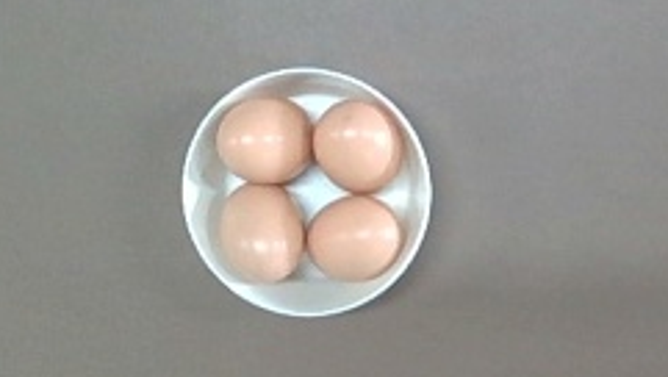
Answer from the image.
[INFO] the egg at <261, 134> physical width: 4.3 cm
